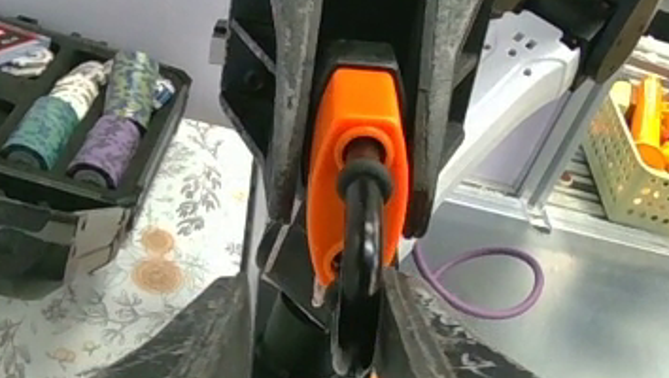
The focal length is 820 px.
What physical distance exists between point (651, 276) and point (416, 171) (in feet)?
2.41

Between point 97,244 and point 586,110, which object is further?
point 586,110

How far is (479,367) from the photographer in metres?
0.10

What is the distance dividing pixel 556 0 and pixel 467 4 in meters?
0.39

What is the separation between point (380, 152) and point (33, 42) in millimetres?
654

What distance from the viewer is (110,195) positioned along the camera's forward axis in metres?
0.60

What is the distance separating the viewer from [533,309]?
743mm

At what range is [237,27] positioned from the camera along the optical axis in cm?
23.0

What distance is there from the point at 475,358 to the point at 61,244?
0.34 metres

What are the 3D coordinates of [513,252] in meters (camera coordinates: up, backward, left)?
(-0.061, -0.789, -0.173)

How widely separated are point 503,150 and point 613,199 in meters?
0.15

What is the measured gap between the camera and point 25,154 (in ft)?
1.99

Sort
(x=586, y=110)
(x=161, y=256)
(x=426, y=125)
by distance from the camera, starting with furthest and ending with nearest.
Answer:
(x=586, y=110) → (x=161, y=256) → (x=426, y=125)

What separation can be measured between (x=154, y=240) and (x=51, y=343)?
0.13 m

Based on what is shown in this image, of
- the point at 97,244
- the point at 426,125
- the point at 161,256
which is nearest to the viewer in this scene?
the point at 426,125

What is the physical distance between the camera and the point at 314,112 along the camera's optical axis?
0.19m

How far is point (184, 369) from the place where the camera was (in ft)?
0.31

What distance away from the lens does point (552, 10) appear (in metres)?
0.56

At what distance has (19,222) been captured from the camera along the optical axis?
39.4 cm

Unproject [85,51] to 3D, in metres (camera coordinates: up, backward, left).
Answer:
(0.128, -0.759, 0.233)

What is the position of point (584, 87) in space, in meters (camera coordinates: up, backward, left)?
(0.100, -0.804, -0.247)

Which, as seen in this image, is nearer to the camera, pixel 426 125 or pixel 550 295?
pixel 426 125
